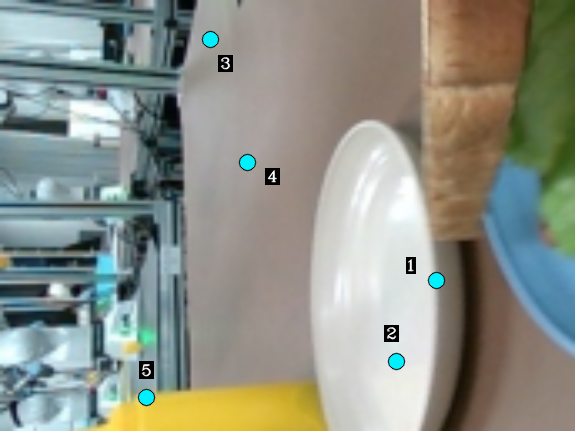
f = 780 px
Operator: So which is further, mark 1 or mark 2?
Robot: mark 2
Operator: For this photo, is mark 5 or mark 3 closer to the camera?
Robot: mark 5
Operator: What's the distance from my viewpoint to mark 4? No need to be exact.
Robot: 0.94 m
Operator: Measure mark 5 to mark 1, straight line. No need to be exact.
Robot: 0.27 m
